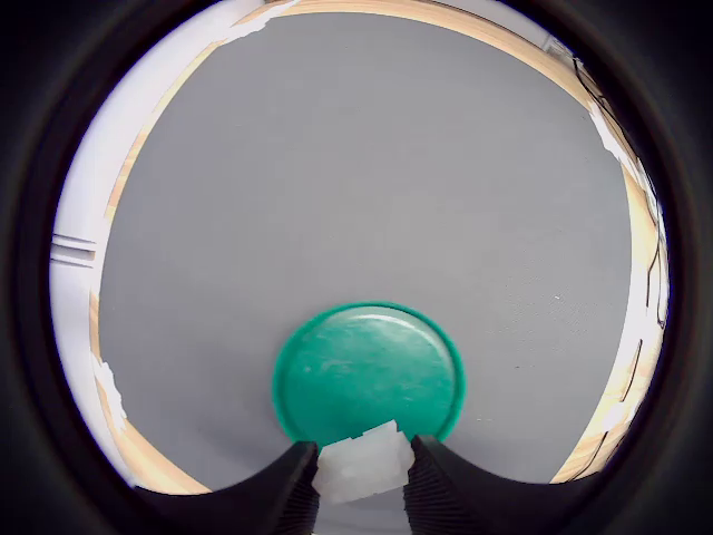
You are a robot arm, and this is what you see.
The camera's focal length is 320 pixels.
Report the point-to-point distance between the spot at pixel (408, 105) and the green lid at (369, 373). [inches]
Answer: approx. 5.2 inches
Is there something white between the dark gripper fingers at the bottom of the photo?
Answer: Yes, there is a white object between the dark fingers.
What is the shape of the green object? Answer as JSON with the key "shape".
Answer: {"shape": "round"}
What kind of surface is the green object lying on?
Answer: It is lying on a flat grey surface with light wood-coloured edges.
